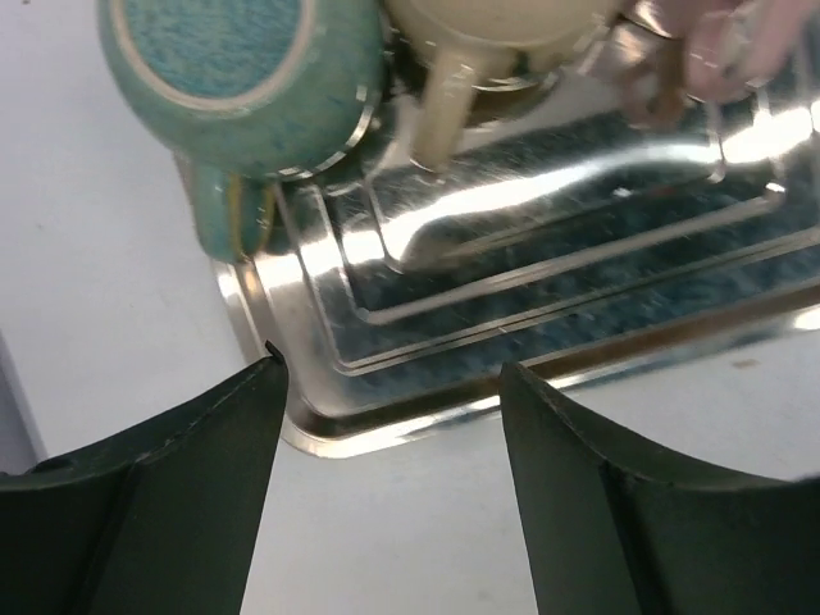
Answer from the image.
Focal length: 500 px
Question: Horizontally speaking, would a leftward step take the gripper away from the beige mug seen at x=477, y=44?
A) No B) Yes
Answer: B

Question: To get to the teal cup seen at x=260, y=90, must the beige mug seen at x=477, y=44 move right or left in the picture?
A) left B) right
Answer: A

